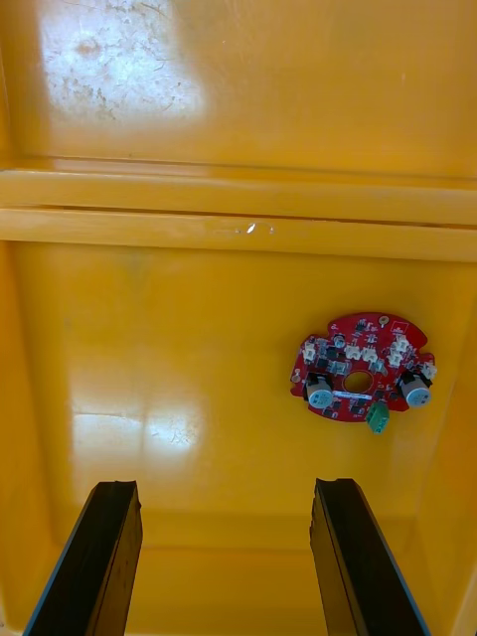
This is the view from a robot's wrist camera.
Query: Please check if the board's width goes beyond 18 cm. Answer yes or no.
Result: no
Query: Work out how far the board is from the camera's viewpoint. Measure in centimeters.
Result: The camera is separated from the board by 26.0 cm.
